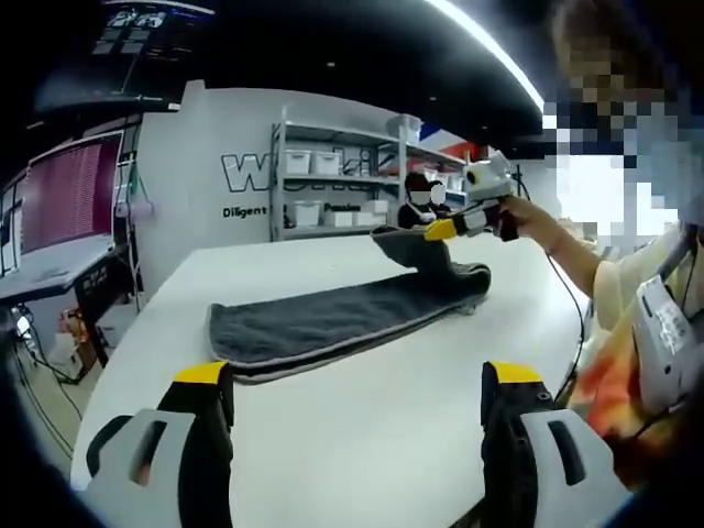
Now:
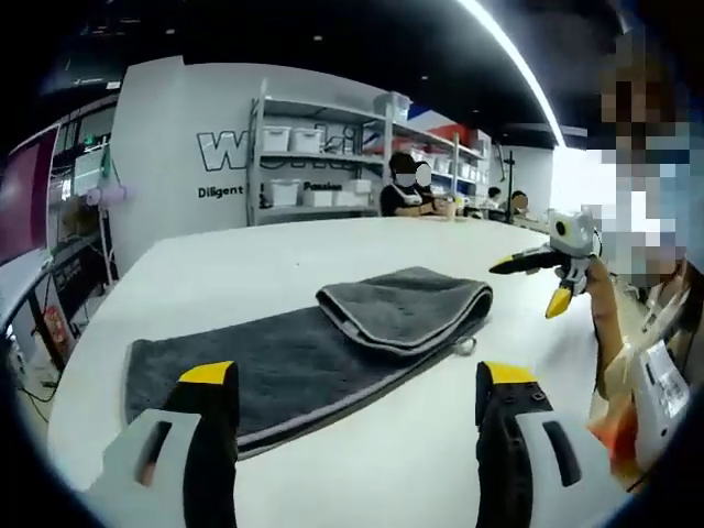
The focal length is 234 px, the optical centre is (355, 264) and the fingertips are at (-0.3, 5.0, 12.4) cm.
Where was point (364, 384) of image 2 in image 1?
[381, 327]
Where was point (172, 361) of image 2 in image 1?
[247, 318]
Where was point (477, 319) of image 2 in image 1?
[479, 295]
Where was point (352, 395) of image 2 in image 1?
[370, 334]
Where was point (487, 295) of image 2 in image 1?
[484, 272]
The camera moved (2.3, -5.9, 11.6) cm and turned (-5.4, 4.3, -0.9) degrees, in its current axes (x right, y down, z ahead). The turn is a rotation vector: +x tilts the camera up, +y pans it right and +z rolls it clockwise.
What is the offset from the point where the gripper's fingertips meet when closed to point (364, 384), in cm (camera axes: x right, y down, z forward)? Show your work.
Match in image 1: (381, 327)
Lens distortion: too large to triangulate
Depth by eye: about 19.3 cm
Right of the camera: about 0.8 cm
Down from the camera: about 11.0 cm
Offset = (right, down, depth) - fingertips = (0.8, 11.0, 19.3) - (-0.3, 5.0, 12.4) = (1.1, 6.0, 6.9) cm
Would closing now pinch that exact spot? no
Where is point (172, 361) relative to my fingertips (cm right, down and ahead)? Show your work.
Match in image 1: (247, 318)
Lens distortion: too large to triangulate
Depth by eye: about 17.0 cm
Right of the camera: about -19.0 cm
Down from the camera: about 10.1 cm
Offset = (right, down, depth) - fingertips = (-19.0, 10.1, 17.0) - (-0.3, 5.0, 12.4) = (-18.7, 5.1, 4.6) cm
Would closing now pinch that exact spot? no
